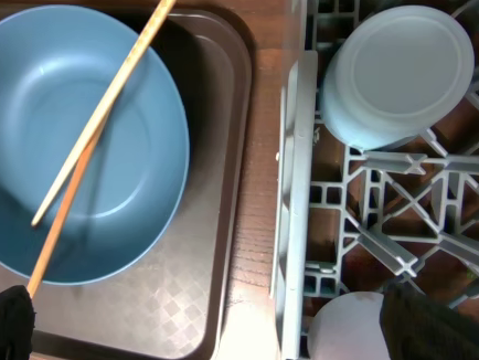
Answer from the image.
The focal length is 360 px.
In its own frame, the gripper should go toward the brown tray at (131, 324) by 6 centimetres to the left and 17 centimetres down.
Pointing the TCP at the small pale blue bowl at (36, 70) means moving it in the image up.
Counting only the direction the gripper points, the small pale blue bowl is ahead of the jaw tips by 23 centimetres.
The sideways correction needed to align the end effector with the small pale blue bowl is 13 centimetres to the left.
The along-axis distance from the fingertips to the brown tray at (131, 324) works out to 16 centimetres.
